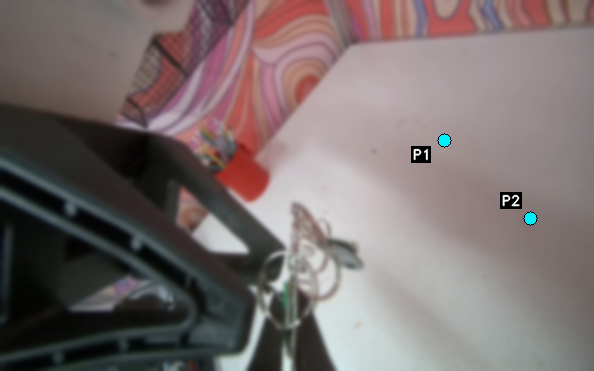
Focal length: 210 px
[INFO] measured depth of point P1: 32 cm
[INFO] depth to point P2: 23 cm
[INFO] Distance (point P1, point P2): 14 cm
